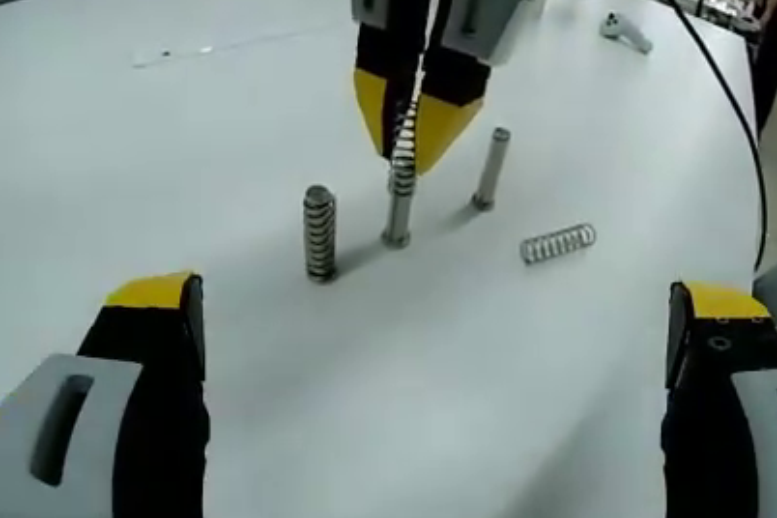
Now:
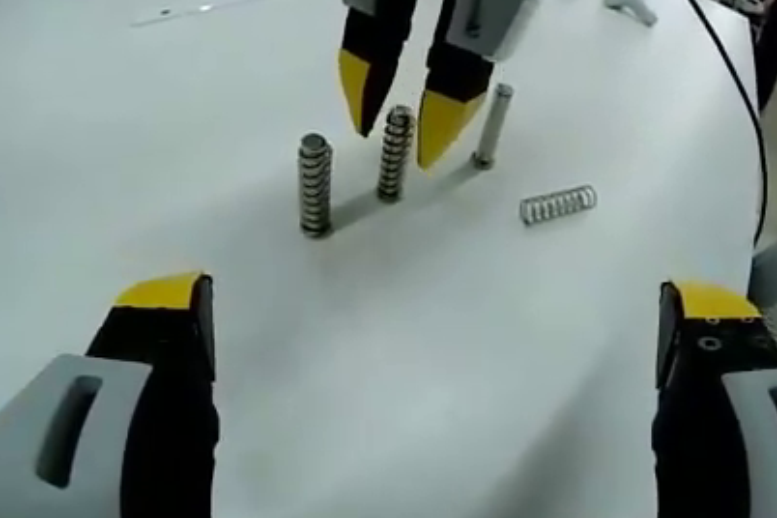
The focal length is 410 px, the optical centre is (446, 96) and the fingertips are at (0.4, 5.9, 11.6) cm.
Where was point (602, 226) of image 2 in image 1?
[602, 261]
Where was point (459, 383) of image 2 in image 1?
[463, 420]
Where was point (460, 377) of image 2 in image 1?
[465, 414]
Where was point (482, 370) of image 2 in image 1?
[486, 406]
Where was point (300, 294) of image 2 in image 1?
[306, 338]
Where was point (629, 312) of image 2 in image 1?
[630, 343]
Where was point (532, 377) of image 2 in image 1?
[535, 411]
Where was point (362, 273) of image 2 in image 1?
[367, 316]
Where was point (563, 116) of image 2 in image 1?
[562, 152]
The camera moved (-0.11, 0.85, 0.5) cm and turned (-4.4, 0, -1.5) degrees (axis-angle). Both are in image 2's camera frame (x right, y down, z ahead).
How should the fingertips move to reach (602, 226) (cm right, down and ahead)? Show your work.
Same point in image 1: (602, 261)
Lens distortion: too large to triangulate
Depth by eye ≈ 23.9 cm
Right of the camera ≈ 9.9 cm
Down from the camera ≈ 8.3 cm
From the fingertips = (right, down, depth) − fingertips = (9.9, 8.3, 23.9) − (0.4, 5.9, 11.6) = (9.5, 2.4, 12.3) cm
If I closed now, would that point be between the fingertips? no
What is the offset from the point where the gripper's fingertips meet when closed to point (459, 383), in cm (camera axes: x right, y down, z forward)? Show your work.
Same point in image 1: (463, 420)
Lens distortion: too large to triangulate
Depth by eye ≈ 14.1 cm
Right of the camera ≈ 0.5 cm
Down from the camera ≈ 12.0 cm
From the fingertips = (right, down, depth) − fingertips = (0.5, 12.0, 14.1) − (0.4, 5.9, 11.6) = (0.1, 6.1, 2.5) cm
If I closed now, would that point be between the fingertips? no
